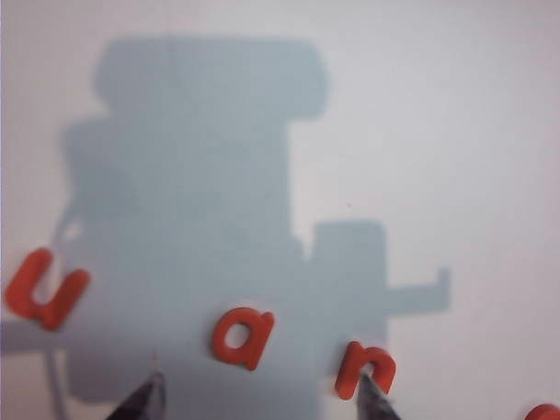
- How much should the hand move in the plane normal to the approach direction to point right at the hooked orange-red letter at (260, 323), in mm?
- left by 8 mm and down by 42 mm
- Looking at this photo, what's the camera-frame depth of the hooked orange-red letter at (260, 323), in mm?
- 168 mm
